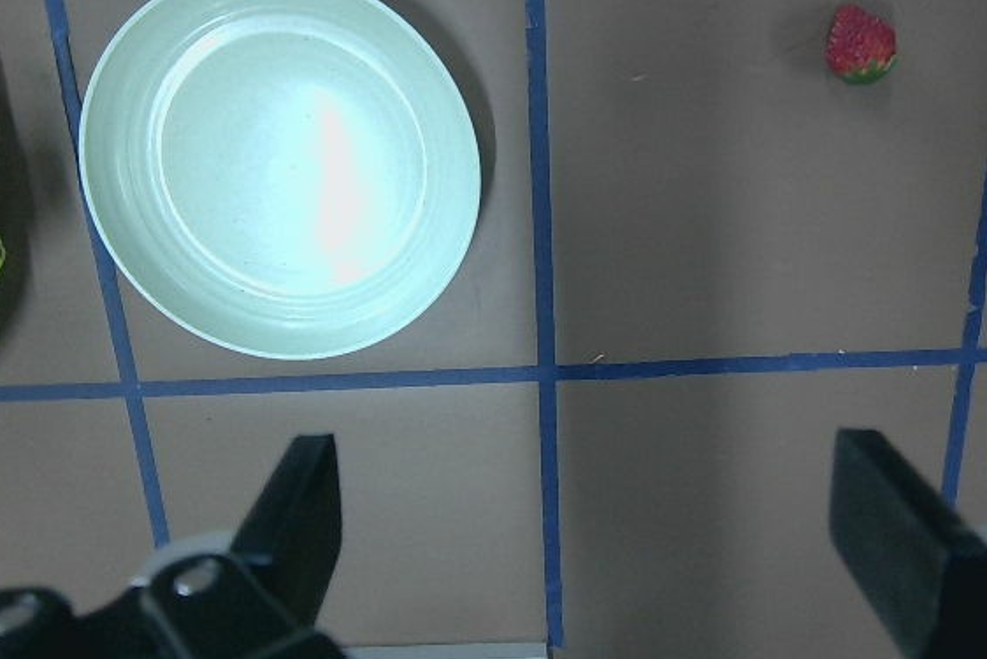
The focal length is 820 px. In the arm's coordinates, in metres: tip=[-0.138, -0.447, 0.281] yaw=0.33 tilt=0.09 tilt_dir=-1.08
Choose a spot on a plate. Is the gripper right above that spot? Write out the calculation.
Plate: at (278, 159)
Spot straight below the gripper: (550, 165)
Gap right in the image ≈ -0.140 m
Gap up in the image ≈ 0.007 m
Image right, in the arm's axes = (cos(yaw), sin(yaw)) = (cos(0.33), sin(0.33)) = (0.946, 0.324)
Image up, in the arm's axes = (-sin(yaw), cos(yaw)) = (-0.324, 0.946)
Move = gap right × image right + gap up × image up = -0.140 × (0.946, 0.324) + 0.007 × (-0.324, 0.946) = (-0.135, -0.039) m
Goal = tip + move = (-0.138, -0.447) + (-0.135, -0.039) = (-0.273, -0.486) m
Length of the move = √((-0.135)² + (-0.039)²) = 0.141 m
Lined up (within 0.02 m)? 0.141 ≥ 0.02, so no
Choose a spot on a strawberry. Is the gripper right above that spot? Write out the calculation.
Strawberry: at (859, 41)
Spot straight below the gripper: (550, 165)
Gap right in the image ≈ 0.147 m
Gap up in the image ≈ 0.062 m
Image right, in the arm's axes = (cos(yaw), sin(yaw)) = (cos(0.33), sin(0.33)) = (0.946, 0.324)
Image up, in the arm's axes = (-sin(yaw), cos(yaw)) = (-0.324, 0.946)
Move = gap right × image right + gap up × image up = 0.147 × (0.946, 0.324) + 0.062 × (-0.324, 0.946) = (0.119, 0.106) m
Goal = tip + move = (-0.138, -0.447) + (0.119, 0.106) = (-0.019, -0.341) m
Length of the move = √(0.119² + 0.106²) = 0.159 m
Lined up (within 0.02 m)? 0.159 ≥ 0.02, so no
